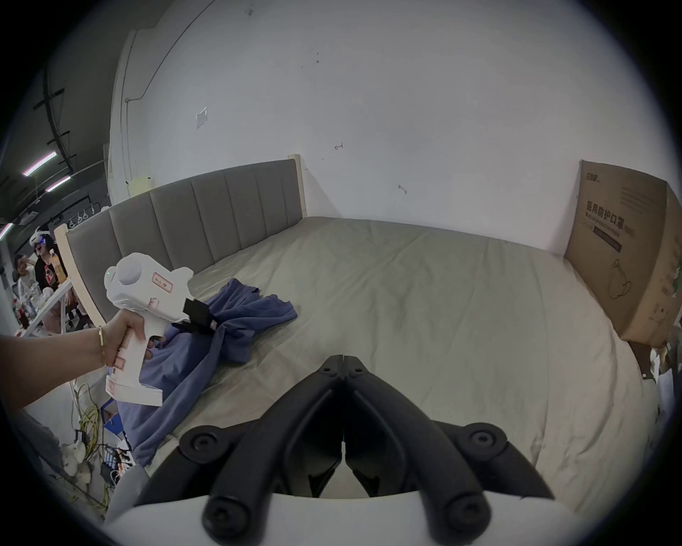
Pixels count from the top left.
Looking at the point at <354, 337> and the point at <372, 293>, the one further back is the point at <372, 293>.
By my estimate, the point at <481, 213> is 76.6cm from the camera.
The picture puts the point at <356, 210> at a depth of 106.5cm.
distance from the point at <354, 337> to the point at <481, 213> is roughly 84.7cm
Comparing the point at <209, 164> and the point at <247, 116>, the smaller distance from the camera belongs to the point at <247, 116>.
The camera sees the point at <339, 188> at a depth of 104.5cm.
